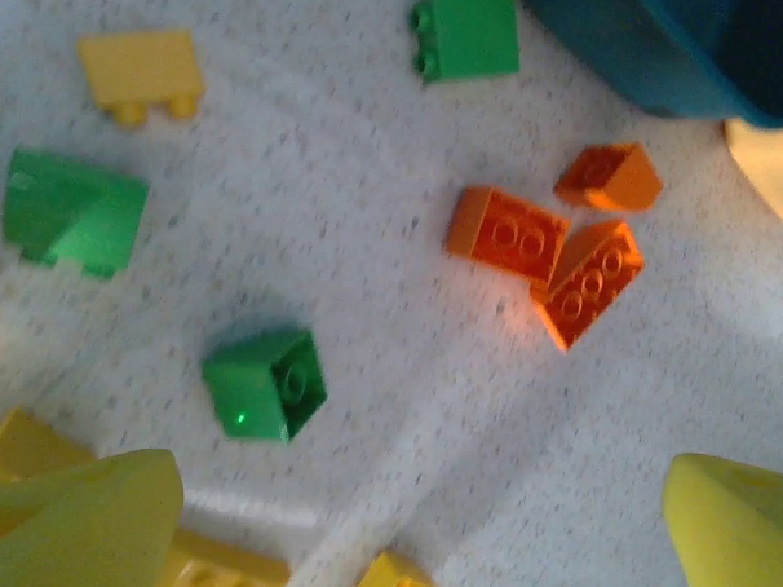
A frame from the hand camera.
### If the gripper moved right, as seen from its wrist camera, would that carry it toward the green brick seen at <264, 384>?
no

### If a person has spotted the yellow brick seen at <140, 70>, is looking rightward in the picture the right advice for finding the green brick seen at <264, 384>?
yes

